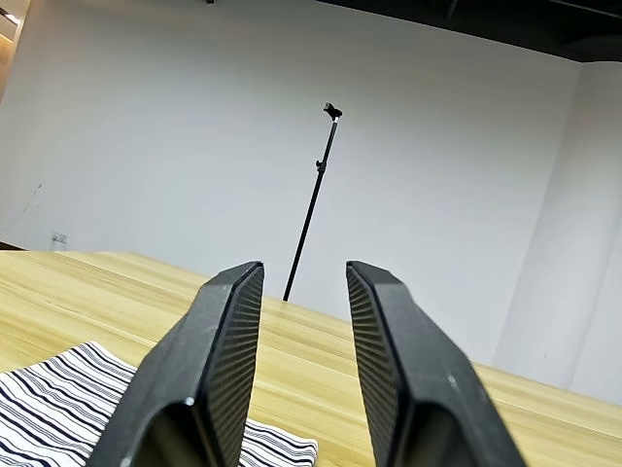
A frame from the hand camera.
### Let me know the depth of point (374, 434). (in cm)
roughly 7.1 cm

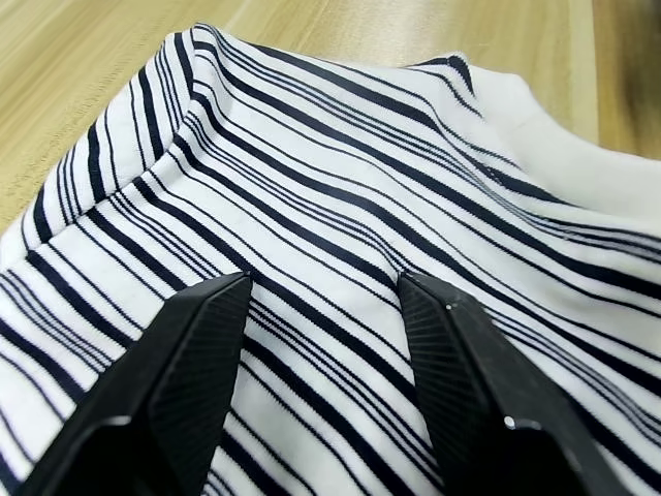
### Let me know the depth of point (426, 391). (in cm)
roughly 7.2 cm

